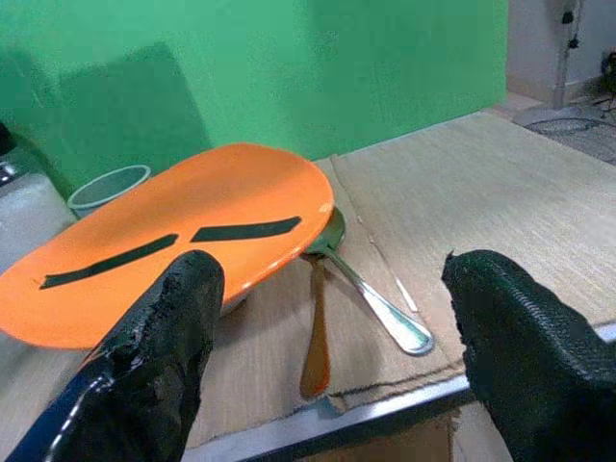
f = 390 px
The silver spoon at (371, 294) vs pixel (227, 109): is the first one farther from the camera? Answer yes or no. no
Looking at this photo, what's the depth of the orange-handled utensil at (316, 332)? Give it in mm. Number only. 264
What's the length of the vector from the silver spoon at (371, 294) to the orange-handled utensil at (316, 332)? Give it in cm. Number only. 4.8
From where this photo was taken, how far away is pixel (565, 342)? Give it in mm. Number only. 63
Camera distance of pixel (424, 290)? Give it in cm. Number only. 27.3
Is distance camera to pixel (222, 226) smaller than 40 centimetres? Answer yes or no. yes
